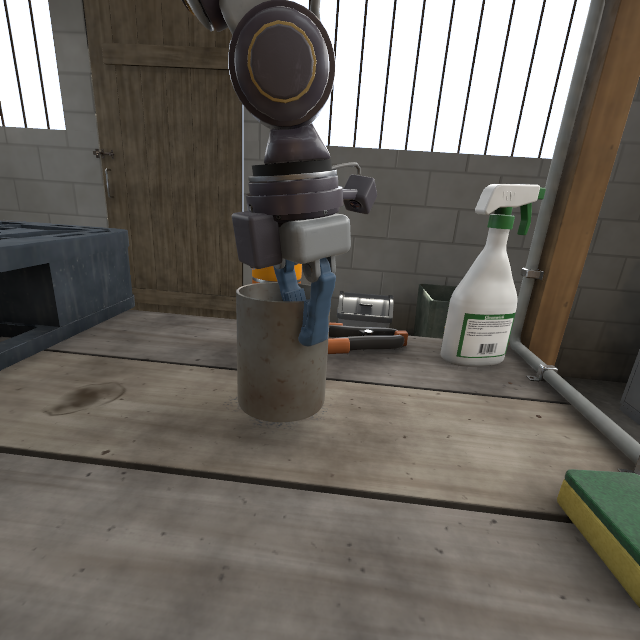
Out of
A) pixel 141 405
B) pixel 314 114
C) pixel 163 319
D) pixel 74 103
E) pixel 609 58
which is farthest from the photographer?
pixel 74 103

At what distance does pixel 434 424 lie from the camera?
407mm

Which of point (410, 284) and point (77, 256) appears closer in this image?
point (77, 256)

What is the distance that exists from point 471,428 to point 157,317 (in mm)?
565

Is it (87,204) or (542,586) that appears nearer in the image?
(542,586)

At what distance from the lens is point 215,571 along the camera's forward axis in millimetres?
233

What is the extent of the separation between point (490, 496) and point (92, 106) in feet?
9.060

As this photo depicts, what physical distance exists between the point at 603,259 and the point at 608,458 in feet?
7.582

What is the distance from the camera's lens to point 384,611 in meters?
0.217

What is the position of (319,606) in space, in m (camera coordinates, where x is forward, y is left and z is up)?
(0.217, 0.000, -0.171)

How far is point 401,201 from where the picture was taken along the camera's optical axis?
84.91 inches

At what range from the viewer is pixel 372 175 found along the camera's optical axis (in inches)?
83.76

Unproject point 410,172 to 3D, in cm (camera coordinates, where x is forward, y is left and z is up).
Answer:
(210.4, -52.4, 85.3)

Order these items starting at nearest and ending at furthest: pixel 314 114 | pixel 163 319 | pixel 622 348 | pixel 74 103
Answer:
1. pixel 314 114
2. pixel 163 319
3. pixel 74 103
4. pixel 622 348

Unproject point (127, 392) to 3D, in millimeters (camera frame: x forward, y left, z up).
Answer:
(428, 227, -85)

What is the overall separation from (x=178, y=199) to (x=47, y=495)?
7.486 feet

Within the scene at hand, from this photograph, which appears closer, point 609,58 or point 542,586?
point 542,586

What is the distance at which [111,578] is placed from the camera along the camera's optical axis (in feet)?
0.737

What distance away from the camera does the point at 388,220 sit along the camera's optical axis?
2.196 m

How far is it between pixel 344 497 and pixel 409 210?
2.097 metres

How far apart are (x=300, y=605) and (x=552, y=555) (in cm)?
18.3

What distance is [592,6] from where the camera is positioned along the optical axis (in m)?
0.489

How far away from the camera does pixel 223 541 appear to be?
0.253 meters
